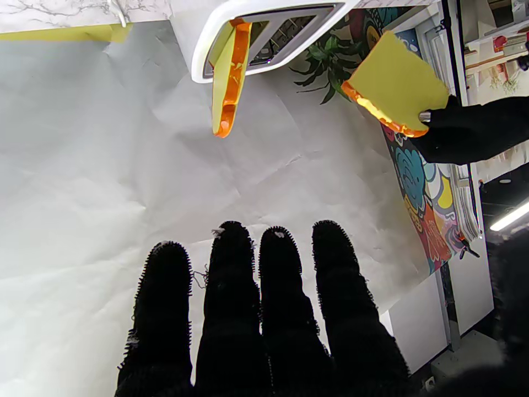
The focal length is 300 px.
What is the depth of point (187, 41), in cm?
29.0
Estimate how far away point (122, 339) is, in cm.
76.7
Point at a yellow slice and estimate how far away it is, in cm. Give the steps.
Pixel: (394, 86)
Opposite edges: (364, 59), (426, 110)
Apparent size = √((426 - 364)² + (110 - 59)²) = 80 px
Actual size ≈ 10.9 cm
Distance = focal length · actual size / apparent size = 300 · 10.9 / 80 = 40.9 cm
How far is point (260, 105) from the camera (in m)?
0.966
